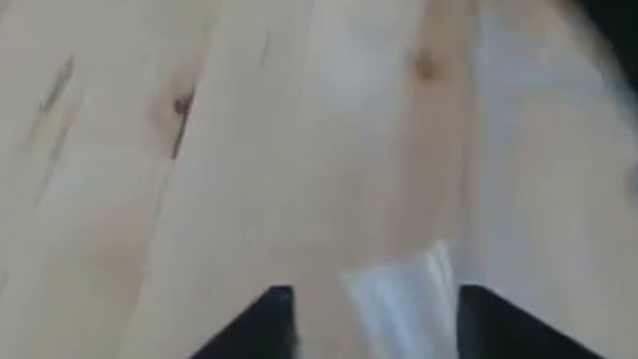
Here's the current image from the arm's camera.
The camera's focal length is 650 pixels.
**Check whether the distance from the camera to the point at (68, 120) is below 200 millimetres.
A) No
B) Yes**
A

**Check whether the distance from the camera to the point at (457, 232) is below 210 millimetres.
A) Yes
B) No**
B

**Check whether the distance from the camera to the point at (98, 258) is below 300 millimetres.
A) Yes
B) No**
A

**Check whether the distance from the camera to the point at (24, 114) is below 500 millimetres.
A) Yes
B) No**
A

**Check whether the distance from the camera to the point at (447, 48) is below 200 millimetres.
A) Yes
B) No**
B

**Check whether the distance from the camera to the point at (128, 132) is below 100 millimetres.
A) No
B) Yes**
A

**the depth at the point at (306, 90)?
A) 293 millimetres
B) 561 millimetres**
A

